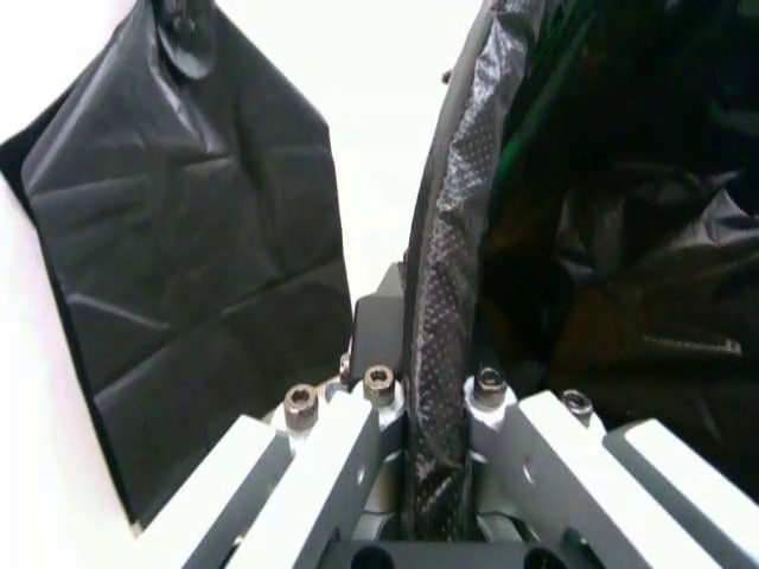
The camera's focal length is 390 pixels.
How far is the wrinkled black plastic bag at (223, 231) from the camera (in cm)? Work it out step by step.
True size ≈ 29.6 cm
Edge pixels: (57, 291), (336, 191)
Apparent size = √((336 − 57)² + (291 − 191)²) = 296 px
Distance from the camera = focal length × true size ÷ apparent size = 390 × 29.6 ÷ 296 = 39.0 cm
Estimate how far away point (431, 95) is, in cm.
74.4
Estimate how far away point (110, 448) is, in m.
0.321
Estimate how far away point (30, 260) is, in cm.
31.1
